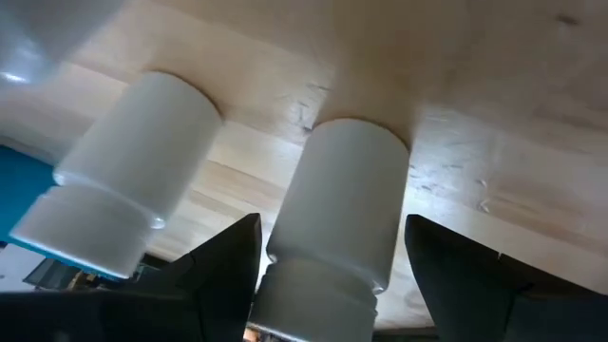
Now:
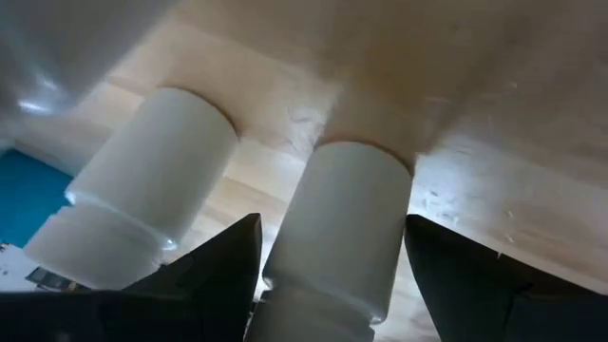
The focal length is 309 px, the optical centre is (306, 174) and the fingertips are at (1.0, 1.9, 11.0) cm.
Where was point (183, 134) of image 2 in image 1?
[168, 116]
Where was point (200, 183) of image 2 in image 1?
[187, 166]
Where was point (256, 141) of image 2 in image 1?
[242, 123]
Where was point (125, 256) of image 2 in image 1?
[117, 233]
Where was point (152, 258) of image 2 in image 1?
[142, 235]
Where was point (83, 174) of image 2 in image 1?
[69, 157]
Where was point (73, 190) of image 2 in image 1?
[61, 172]
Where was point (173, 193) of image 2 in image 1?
[160, 173]
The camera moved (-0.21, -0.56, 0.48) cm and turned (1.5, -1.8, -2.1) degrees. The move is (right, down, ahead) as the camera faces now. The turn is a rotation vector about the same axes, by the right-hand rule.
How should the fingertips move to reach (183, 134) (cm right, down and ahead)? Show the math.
Match in image 1: (168, 116)
Lens distortion: small
Without the rotation = (168, 116) rotated by (-1.5, 1.8, 2.1) degrees = (182, 120)
Shift in y = 120 − 134 = -14 px
Pixels from centre = 120 − 174 = -54 px
Depth = (focal length × move down − pixels from centre × move ahead) ÷ shift = (309 × (-0.56) − (-54) × 0.48) ÷ (-14) = (-173.04 − (-25.92)) ÷ (-14) = -147.12 ÷ (-14) = 10.5 cm
Right of the camera = (x − centre x) × depth ÷ focal length = (183 − 306) × 10.5 ÷ 309 = -4.2 cm
Down from the camera = (y − centre y) × depth ÷ focal length = (134 − 174) × 10.5 ÷ 309 = -1.4 cm
Offset = (right, down, depth) − fingertips = (-4.2, -1.4, 10.5) − (1.0, 1.9, 11.0) = (-5.2, -3.3, -0.5) cm
Is that point where the fingertips would close? no
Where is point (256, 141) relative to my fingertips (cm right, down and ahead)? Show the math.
Match in image 1: (242, 123)
Lens distortion: small
Without the rotation = (242, 123) rotated by (-1.5, 1.8, 2.1) degrees = (254, 129)
Shift in y = 129 − 141 = -12 px
Pixels from centre = 129 − 174 = -45 px
Depth = (focal length × move down − pixels from centre × move ahead) ÷ shift = (309 × (-0.56) − (-45) × 0.48) ÷ (-12) = (-173.04 − (-21.6)) ÷ (-12) = -151.44 ÷ (-12) = 12.6 cm
Right of the camera = (x − centre x) × depth ÷ focal length = (256 − 306) × 12.6 ÷ 309 = -2.0 cm
Down from the camera = (y − centre y) × depth ÷ focal length = (141 − 174) × 12.6 ÷ 309 = -1.3 cm
Offset = (right, down, depth) − fingertips = (-2.0, -1.3, 12.6) − (1.0, 1.9, 11.0) = (-3.0, -3.2, 1.6) cm
Is that point where the fingertips would close? no
